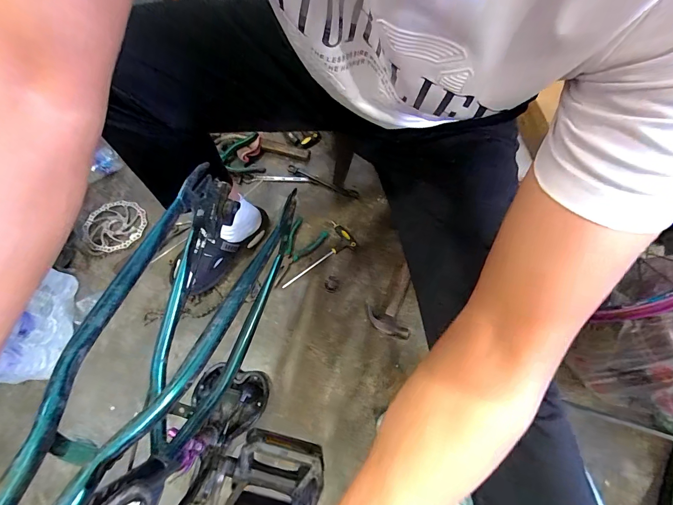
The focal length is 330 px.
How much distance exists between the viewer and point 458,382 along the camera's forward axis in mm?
268

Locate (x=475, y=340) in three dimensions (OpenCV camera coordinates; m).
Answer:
(0.112, 0.071, 0.273)

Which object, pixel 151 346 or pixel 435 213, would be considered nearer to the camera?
pixel 435 213

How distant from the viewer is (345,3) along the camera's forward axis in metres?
0.26

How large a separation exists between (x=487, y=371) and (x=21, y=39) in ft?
1.16

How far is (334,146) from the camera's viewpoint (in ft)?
3.15

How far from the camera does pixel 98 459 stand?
0.758ft

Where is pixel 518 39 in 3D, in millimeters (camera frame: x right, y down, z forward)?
(105, -123, 197)

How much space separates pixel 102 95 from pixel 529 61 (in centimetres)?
26.6

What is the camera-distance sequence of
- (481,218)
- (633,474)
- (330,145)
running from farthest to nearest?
(330,145)
(633,474)
(481,218)

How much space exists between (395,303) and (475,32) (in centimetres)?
62.0

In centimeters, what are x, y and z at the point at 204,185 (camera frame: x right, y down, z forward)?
(-17.5, -8.9, 43.9)

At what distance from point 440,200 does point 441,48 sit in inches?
12.31

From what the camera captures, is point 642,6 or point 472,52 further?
point 472,52

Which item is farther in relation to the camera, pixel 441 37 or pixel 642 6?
pixel 441 37

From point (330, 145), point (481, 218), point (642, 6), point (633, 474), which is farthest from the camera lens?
point (330, 145)

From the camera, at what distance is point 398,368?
727mm

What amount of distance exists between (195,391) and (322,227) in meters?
0.46

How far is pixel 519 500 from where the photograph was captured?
428 millimetres

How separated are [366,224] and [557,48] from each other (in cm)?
70.1

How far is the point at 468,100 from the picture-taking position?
24.7 cm

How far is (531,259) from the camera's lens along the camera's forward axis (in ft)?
0.78

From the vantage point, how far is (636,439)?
0.67 m
